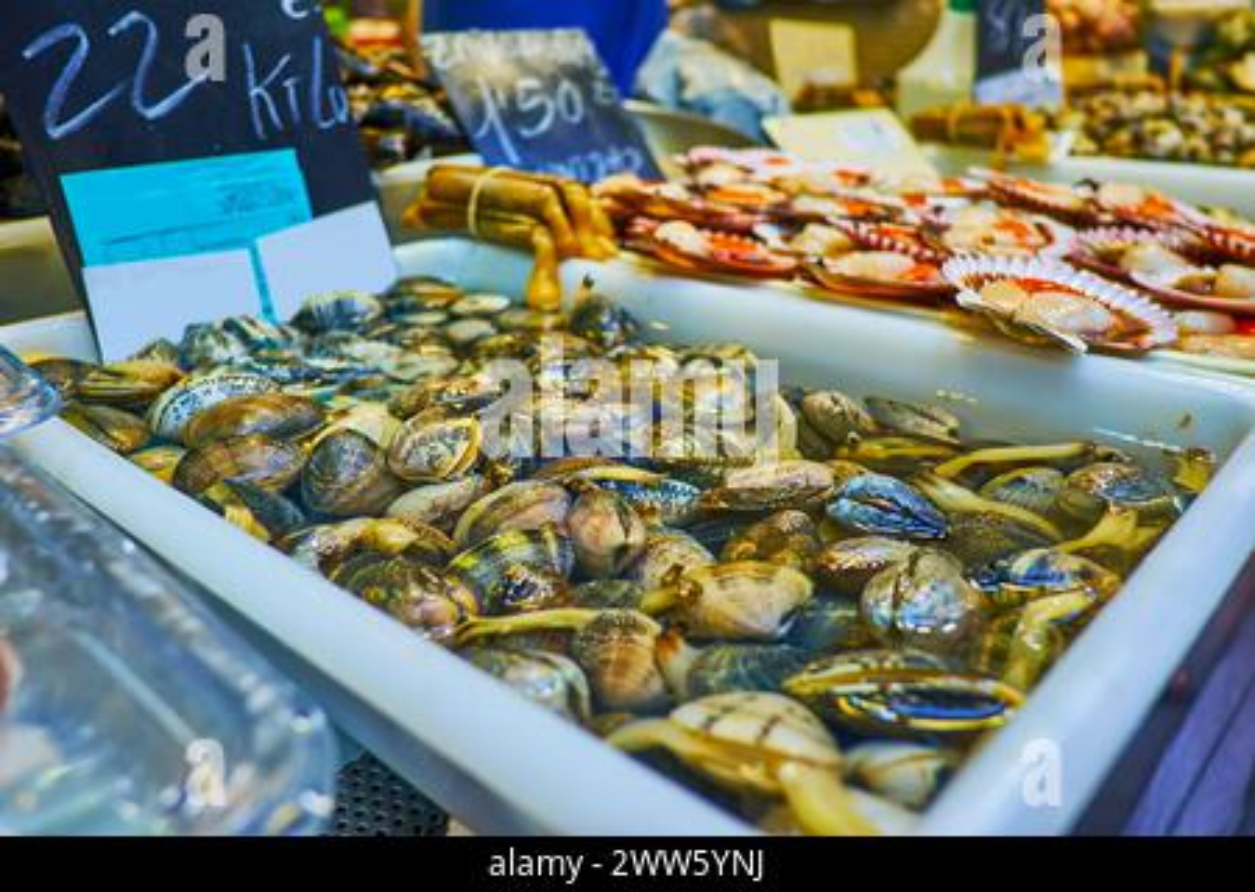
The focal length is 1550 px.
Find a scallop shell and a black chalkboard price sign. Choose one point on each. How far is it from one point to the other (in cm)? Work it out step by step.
Scallop shell: at (1066, 280), depth: about 65.1 cm
Black chalkboard price sign: at (539, 101), depth: about 88.8 cm
Offset in the image plane: about 26.7 cm
Depth offset = 88.8 - 65.1 = 23.7 cm
Straight-line distance = sqrt(offset in the image plane^2 + depth offset^2) = sqrt(26.7^2 + 23.7^2) = 35.7 cm
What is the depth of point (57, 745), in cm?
39.5
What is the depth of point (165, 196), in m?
0.66
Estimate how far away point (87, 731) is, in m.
0.40
